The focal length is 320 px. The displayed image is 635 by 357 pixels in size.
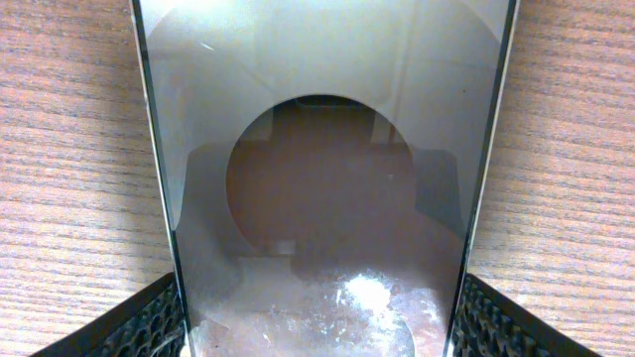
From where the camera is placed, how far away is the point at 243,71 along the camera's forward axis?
0.073 metres

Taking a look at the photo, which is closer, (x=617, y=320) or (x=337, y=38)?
(x=337, y=38)

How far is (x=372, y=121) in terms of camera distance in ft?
0.254

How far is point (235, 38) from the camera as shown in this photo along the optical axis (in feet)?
0.233

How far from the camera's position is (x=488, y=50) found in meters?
0.074

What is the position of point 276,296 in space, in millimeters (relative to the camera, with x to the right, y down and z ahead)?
(-12, 33, 89)

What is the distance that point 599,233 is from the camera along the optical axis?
9.4 centimetres

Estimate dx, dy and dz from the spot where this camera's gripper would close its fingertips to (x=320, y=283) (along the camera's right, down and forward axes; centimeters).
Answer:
(0.1, -0.5, -0.7)

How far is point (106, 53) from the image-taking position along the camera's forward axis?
74 millimetres

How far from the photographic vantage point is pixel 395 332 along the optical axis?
93 millimetres

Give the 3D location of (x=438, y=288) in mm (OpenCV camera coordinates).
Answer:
(33, 31, 91)

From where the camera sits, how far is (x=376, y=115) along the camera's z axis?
0.253 feet

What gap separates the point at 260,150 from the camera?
0.079 m

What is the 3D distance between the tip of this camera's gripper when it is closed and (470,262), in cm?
4.7

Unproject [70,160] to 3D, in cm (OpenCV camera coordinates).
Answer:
(-6.5, -0.5, 8.3)

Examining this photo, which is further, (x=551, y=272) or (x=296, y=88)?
(x=551, y=272)

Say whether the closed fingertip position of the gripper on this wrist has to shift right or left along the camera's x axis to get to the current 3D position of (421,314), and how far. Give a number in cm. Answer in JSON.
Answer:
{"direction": "right", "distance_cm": 3.0}

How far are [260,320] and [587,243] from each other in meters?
0.099

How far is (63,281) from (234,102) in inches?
3.02

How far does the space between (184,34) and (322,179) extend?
0.150 feet

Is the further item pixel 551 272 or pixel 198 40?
pixel 551 272

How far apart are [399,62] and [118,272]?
0.317 ft

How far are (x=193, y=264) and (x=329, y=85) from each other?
59 mm

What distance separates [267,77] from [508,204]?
0.073 meters
